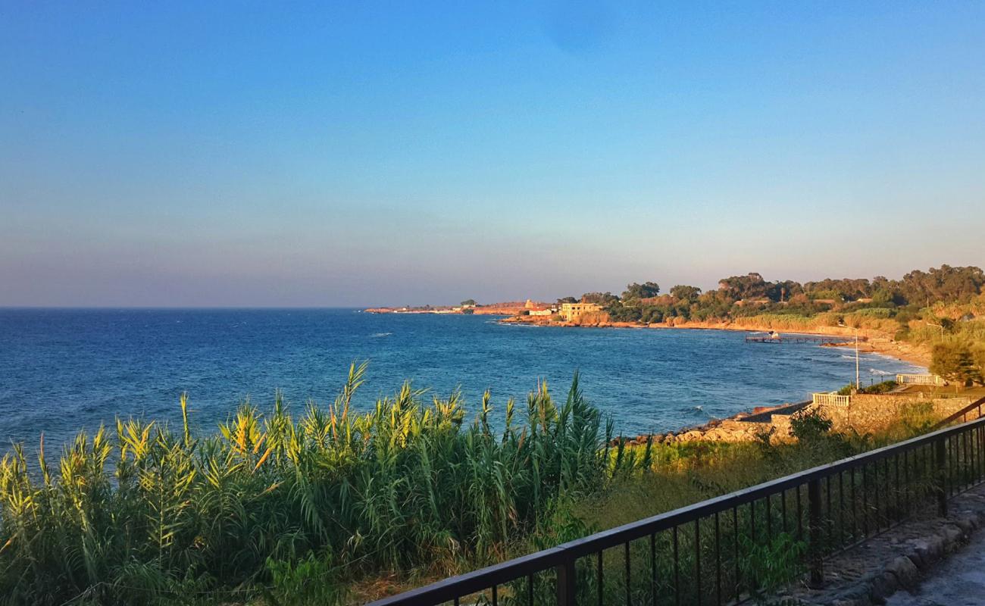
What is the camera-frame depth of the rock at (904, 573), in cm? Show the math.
Edges: (894, 558), (914, 584)
Real span parallel to the image plane ≈ 24.2 cm
Span in the image = √((914 − 894)² + (584 − 558)²) = 33 px
Focal length ≈ 640 px
Distance from the camera = focal length × real span / span in the image = 640 × 24.2 / 33 = 469.3 cm
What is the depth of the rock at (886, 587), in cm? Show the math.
Edges: (882, 572), (882, 605)
Real span parallel to the image plane ≈ 23.8 cm
Span in the image = 605 − 572 = 33 px
Distance from the camera = focal length × real span / span in the image = 640 × 23.8 / 33 = 461.6 cm
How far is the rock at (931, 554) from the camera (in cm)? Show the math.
Edges: (913, 550), (944, 550)
Real span parallel to the image plane ≈ 25.2 cm
Span in the image = 944 − 913 = 31 px
Distance from the camera = focal length × real span / span in the image = 640 × 25.2 / 31 = 520.3 cm
